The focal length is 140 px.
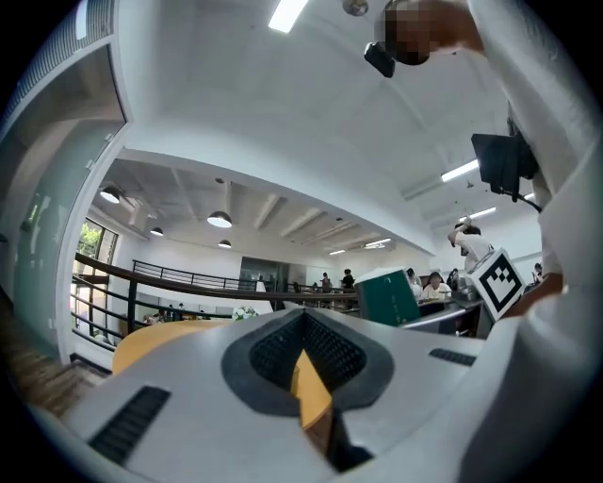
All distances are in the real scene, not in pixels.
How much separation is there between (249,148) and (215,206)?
12.562 feet

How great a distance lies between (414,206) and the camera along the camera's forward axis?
3346 millimetres

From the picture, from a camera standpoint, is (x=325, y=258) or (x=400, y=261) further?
(x=325, y=258)

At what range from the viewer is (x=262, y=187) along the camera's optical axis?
1.410 meters

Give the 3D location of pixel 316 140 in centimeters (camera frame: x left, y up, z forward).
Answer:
(-24.2, 156.2, 195.0)

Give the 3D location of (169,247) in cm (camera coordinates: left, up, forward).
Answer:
(501.0, -29.8, 427.1)

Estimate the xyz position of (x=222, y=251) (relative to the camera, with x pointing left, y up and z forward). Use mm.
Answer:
(3120, -465, 5276)

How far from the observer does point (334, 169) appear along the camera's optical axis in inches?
76.14

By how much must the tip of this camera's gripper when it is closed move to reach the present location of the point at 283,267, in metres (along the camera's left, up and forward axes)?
(0.775, -1.156, 5.999)

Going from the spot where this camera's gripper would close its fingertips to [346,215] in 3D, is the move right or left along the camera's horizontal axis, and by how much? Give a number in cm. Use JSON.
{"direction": "right", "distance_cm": 61.3}

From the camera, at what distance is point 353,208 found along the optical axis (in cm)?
185.9

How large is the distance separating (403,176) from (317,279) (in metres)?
4.824

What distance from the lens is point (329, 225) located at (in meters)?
5.267

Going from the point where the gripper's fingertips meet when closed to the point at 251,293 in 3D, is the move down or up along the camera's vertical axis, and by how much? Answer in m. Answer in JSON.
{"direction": "down", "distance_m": 0.393}

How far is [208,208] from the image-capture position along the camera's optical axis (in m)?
4.511

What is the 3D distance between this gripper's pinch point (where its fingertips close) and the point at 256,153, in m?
1.671

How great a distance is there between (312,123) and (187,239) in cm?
564.7

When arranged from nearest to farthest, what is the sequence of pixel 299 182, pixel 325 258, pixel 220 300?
pixel 299 182
pixel 220 300
pixel 325 258

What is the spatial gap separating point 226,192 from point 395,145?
4059mm

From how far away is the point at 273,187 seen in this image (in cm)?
140.3

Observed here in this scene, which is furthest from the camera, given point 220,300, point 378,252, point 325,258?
point 325,258

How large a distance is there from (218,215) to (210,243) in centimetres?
348.8

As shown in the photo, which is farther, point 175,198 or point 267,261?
point 267,261

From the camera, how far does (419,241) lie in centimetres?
301.6

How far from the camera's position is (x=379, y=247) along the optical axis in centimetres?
537.6

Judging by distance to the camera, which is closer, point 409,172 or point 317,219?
point 409,172

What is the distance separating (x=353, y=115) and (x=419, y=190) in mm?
2475
